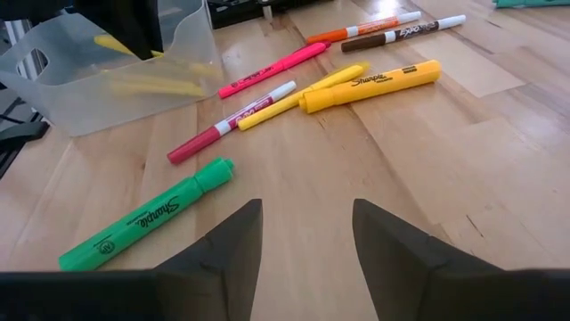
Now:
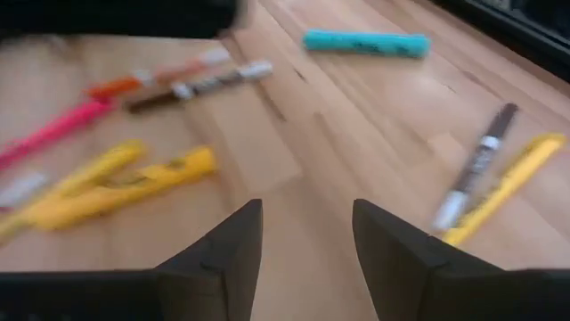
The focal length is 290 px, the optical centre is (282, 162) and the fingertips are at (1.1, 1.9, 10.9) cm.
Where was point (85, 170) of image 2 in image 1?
[329, 77]
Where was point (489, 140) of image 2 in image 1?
out of view
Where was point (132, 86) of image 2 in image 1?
[343, 36]
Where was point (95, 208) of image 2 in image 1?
[347, 96]
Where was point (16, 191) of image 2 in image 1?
[275, 92]
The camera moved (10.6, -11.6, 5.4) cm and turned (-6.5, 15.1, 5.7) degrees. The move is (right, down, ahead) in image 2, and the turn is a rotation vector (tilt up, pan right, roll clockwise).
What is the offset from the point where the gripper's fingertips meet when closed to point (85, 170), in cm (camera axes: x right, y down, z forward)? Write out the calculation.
In image 1: (329, 77)
Lens distortion: small
With the camera's turn undone = (329, 77) rotated by (6.5, -15.1, -5.7) degrees = (242, 40)
Shift in x = 242 - 85 = 157 px
Pixels from centre = 242 - 282 = -40 px
Depth = (focal length * move right - pixels from centre * move ahead) / shift = (290 * 10.6 - (-40) * 5.4) / 157 = (3074 - (-216)) / 157 = 3290 / 157 = 21.0 cm
Right of the camera ≈ -14.5 cm
Down from the camera ≈ 0.6 cm
Offset = (right, down, depth) - fingertips = (-14.5, 0.6, 21.0) - (1.1, 1.9, 10.9) = (-15.6, -1.3, 10.1) cm
Between the fingers? no
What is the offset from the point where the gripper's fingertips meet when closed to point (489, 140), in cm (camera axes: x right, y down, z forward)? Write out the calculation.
In image 1: out of view, so can't triangulate
Depth by eye ≈ 21.0 cm
Right of the camera ≈ 15.2 cm
Down from the camera ≈ -1.6 cm
Offset = (right, down, depth) - fingertips = (15.2, -1.6, 21.0) - (1.1, 1.9, 10.9) = (14.1, -3.5, 10.1) cm
Between the fingers? no
